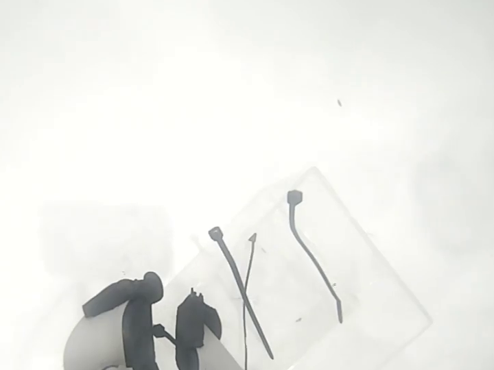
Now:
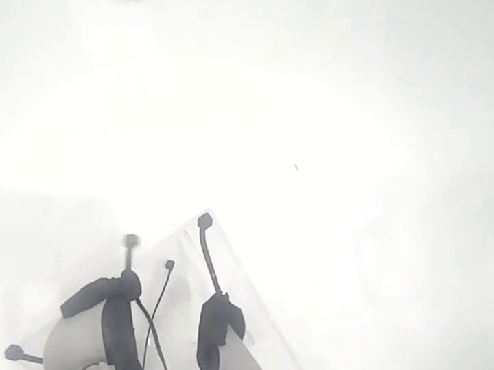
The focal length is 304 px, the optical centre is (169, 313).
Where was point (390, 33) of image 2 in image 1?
out of view
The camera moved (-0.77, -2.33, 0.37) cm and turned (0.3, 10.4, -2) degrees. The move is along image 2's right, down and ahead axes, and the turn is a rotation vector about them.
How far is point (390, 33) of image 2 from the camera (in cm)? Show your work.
Match in image 1: out of view, so can't triangulate
Estimated depth ≈ 15.4 cm
